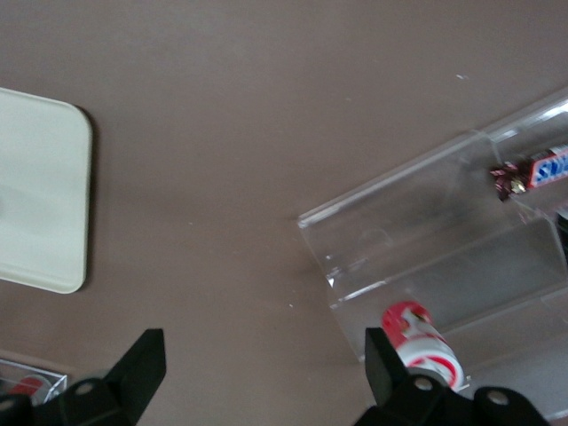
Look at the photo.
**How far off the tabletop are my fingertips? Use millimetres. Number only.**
282

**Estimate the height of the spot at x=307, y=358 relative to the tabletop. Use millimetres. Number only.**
0

